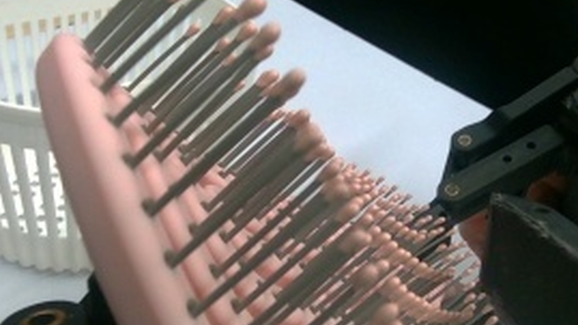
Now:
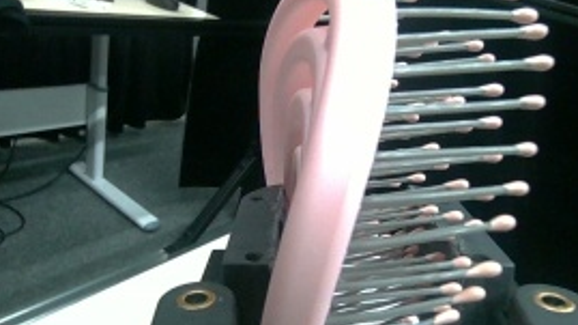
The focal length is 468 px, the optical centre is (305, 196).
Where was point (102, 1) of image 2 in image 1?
out of view
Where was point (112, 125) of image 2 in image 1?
out of view
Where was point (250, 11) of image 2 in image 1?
out of view
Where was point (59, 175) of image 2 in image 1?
out of view
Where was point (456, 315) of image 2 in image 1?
moved
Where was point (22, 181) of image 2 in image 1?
out of view
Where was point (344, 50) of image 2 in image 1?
moved
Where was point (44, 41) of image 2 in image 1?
out of view
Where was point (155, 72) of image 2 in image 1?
out of view
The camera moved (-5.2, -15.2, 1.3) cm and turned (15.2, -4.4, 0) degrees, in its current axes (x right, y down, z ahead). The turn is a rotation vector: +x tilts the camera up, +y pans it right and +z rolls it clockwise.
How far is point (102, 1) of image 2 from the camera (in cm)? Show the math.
Match in image 1: out of view, so can't triangulate
Depth: about 108.8 cm
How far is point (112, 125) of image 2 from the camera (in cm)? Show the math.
Match in image 1: out of view, so can't triangulate
Depth: about 217.4 cm
